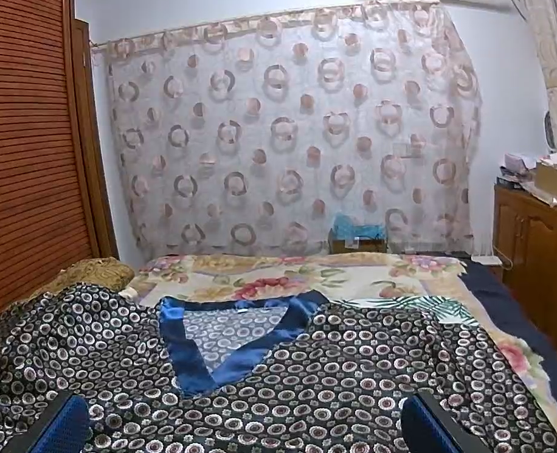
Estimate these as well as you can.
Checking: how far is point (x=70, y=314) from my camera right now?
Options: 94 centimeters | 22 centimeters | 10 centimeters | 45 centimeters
45 centimeters
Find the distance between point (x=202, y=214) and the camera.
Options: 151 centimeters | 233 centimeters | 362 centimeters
233 centimeters
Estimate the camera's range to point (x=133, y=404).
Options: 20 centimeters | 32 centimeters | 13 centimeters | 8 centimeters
32 centimeters
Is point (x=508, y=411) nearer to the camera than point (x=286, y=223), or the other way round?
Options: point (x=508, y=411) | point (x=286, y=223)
point (x=508, y=411)
